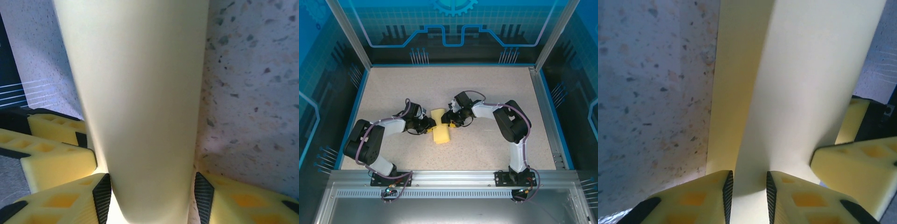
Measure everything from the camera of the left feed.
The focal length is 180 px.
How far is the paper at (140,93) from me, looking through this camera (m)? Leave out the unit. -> 0.064
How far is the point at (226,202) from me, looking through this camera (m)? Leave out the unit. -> 0.061
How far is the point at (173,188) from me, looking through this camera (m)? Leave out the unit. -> 0.087
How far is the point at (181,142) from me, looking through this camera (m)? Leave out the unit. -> 0.077
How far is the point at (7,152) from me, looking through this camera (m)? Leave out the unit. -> 0.095
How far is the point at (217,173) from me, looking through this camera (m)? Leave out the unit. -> 0.089
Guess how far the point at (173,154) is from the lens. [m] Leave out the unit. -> 0.078
